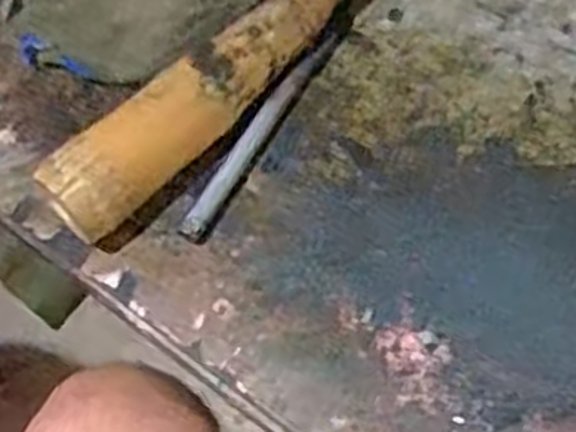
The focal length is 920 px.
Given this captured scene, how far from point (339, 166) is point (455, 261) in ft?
0.296

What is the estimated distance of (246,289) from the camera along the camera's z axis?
0.509 m

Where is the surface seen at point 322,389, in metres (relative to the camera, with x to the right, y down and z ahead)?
(0.018, 0.091, 0.477)

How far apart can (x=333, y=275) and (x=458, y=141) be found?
4.45 inches

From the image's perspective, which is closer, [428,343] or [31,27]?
[428,343]

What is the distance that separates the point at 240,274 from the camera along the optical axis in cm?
51.4

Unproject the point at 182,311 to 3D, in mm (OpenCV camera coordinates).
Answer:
(-57, 52, 505)

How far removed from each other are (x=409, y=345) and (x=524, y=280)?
7.3 cm

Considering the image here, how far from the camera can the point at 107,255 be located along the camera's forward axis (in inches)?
20.80

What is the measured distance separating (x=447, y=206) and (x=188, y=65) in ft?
0.544

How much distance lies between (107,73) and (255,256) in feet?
0.519

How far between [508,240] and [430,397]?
0.101m

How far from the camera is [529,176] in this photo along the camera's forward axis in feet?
1.709

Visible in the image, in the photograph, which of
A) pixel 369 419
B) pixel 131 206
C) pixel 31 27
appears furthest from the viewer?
pixel 31 27

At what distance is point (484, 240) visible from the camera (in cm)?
50.5

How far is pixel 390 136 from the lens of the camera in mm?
547

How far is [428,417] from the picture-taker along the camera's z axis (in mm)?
463

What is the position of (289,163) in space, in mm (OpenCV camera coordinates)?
(1, -31, 541)

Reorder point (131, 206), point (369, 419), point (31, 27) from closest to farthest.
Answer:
point (369, 419)
point (131, 206)
point (31, 27)

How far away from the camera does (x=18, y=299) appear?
113.0cm

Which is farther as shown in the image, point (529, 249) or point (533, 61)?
point (533, 61)

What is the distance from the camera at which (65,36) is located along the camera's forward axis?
587 millimetres
